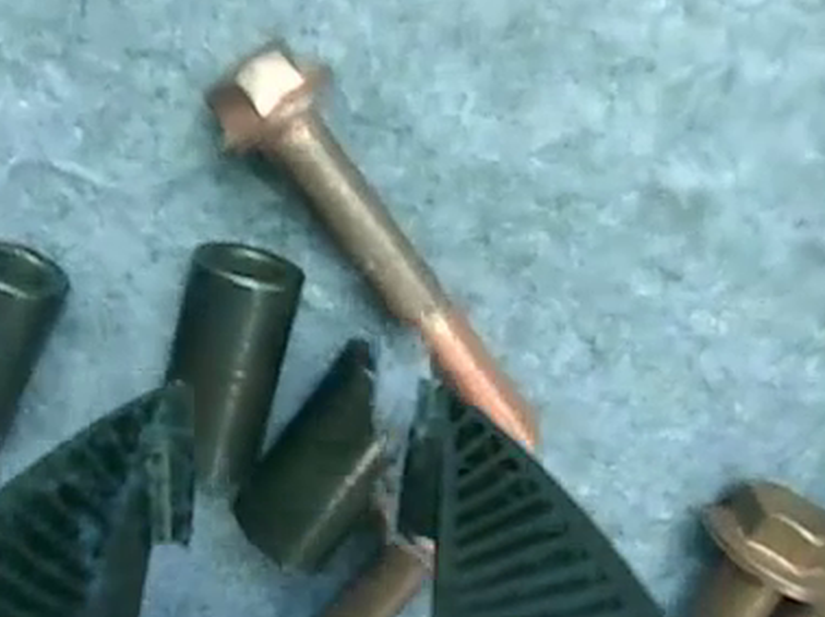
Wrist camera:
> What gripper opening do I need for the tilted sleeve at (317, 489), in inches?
Somewhere near 0.7 in.
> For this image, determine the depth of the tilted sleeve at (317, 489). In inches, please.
6.0 in.
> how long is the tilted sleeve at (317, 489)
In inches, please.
Somewhere around 1.2 in.
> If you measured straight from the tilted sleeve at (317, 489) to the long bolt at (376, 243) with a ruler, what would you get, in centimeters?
My estimate is 3.9 cm.
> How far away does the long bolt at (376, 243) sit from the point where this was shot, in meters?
Somewhere near 0.147 m.
